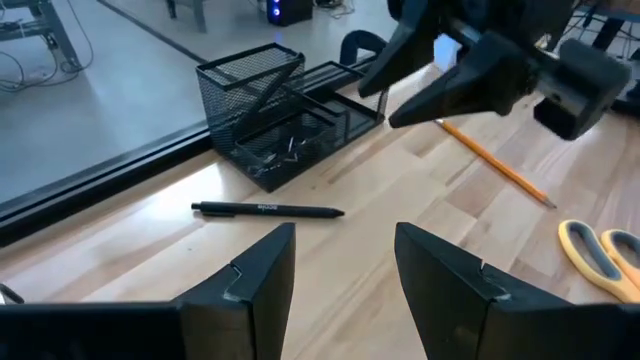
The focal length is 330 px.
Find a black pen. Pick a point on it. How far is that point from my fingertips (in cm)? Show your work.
Where the fingertips would meet: at (352, 239), depth: about 11.0 cm
Black pen: at (267, 209), depth: about 30.6 cm
Forward = object depth - fingertip depth = 30.6 - 11.0 = 19.6 cm
Right of the fingertips: about -6.2 cm
Down from the fingertips: about 0.6 cm
Straight-line distance = sqrt(forward^2 + right^2 + down^2) = sqrt(19.6^2 + (-6.2)^2 + 0.6^2) = 20.6 cm
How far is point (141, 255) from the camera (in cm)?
26.8
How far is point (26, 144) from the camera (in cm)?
169.7
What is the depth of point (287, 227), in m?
0.099
